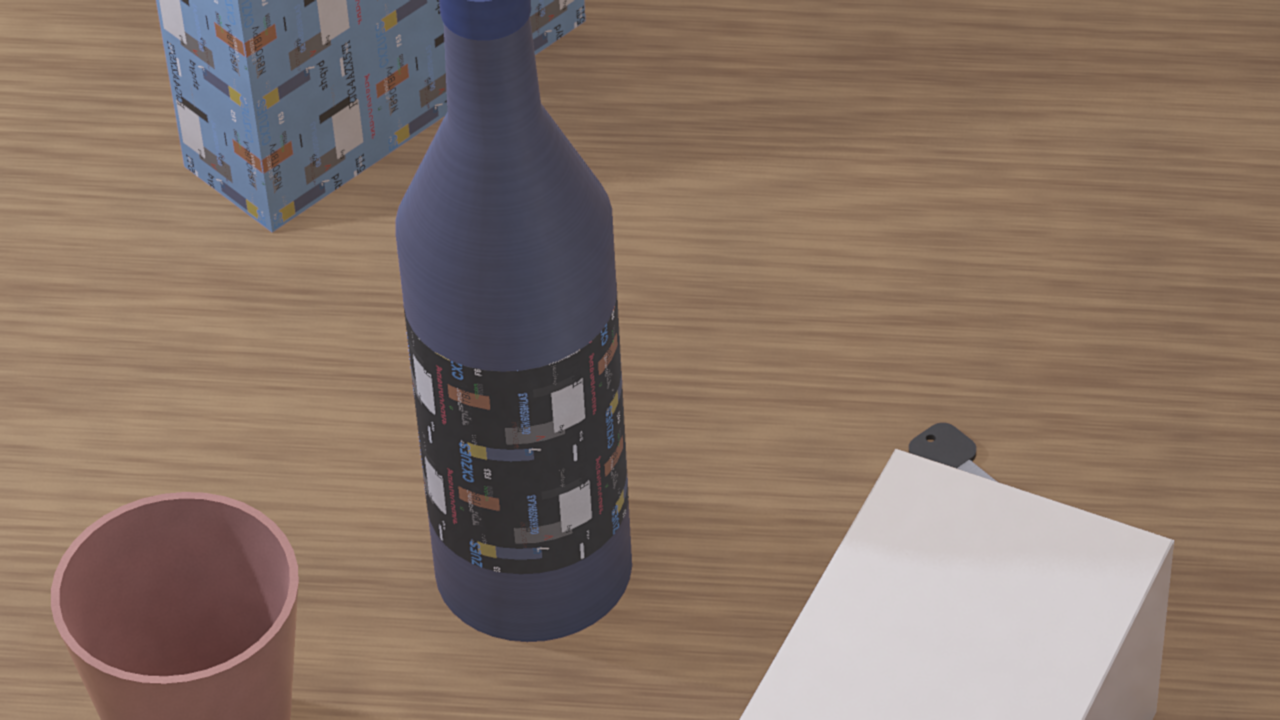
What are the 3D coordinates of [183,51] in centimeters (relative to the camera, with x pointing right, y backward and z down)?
(-18.6, -155.9, -12.6)

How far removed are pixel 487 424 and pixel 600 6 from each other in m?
0.38

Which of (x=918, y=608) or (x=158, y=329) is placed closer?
(x=918, y=608)

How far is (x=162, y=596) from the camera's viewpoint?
4.570 ft

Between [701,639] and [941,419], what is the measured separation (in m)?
0.14

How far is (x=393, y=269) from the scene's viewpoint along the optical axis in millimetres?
1575

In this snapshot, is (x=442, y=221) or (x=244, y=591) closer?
(x=442, y=221)

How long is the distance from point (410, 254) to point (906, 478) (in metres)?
0.20

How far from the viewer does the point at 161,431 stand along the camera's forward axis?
4.979 ft

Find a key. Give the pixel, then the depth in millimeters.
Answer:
(947, 448), 1492 millimeters

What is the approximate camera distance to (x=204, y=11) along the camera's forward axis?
1.52 m

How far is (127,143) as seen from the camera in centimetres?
163.2

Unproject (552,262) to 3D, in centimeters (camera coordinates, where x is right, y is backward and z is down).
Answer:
(-3.0, -130.1, -3.3)

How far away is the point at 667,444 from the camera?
4.932 ft

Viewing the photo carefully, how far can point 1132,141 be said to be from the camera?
1.61m

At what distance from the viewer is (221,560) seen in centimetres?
138.3

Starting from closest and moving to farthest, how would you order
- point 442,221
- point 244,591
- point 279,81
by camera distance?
point 442,221 < point 244,591 < point 279,81

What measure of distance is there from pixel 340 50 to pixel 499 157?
11.61 inches
